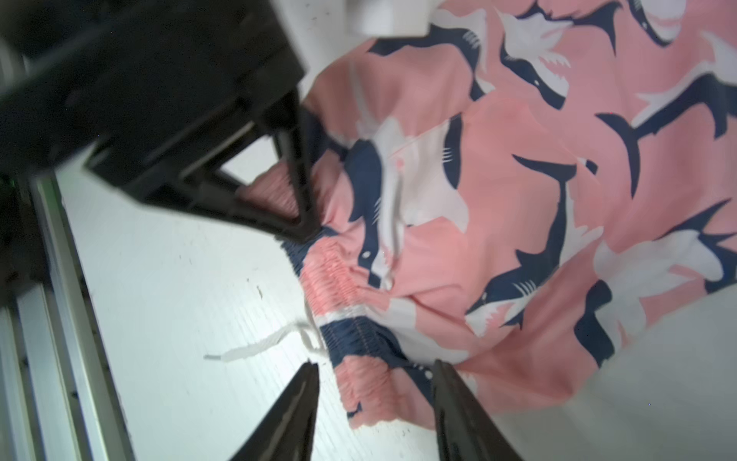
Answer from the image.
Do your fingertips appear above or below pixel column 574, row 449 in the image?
above
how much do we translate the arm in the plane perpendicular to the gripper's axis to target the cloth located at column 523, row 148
right by 9.2 cm, up by 5.9 cm
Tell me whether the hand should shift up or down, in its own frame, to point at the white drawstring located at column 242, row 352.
down
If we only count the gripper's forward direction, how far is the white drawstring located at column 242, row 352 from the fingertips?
roughly 6.4 cm
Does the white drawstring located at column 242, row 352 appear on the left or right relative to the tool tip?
left
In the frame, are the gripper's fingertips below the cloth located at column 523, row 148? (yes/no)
yes
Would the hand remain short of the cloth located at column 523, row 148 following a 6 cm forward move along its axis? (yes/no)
yes
